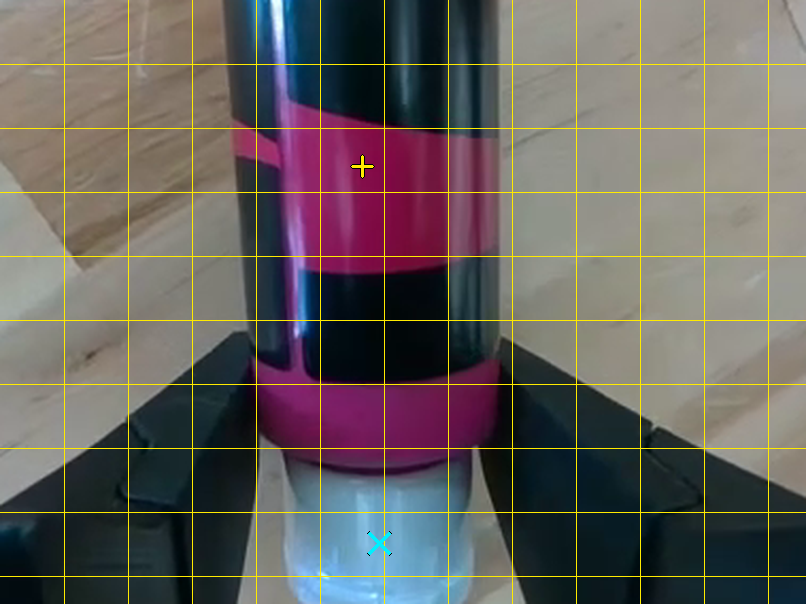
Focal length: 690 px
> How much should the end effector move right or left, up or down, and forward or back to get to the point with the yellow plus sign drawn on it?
0.004 m to the left, 0.039 m up and 0.024 m back
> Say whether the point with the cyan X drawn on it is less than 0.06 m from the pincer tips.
Yes
